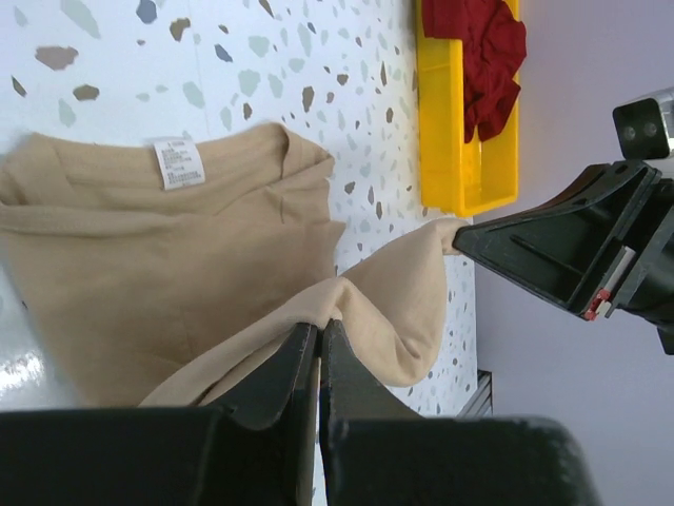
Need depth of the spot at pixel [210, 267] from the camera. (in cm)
30.1 centimetres.
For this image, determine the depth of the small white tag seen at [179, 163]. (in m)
0.275 metres.
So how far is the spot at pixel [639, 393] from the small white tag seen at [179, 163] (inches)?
30.2 inches.
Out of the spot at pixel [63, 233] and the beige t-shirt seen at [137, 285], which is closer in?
The spot at pixel [63, 233].
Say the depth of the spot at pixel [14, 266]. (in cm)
20.9 centimetres.
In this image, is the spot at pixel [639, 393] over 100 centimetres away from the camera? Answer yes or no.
No.
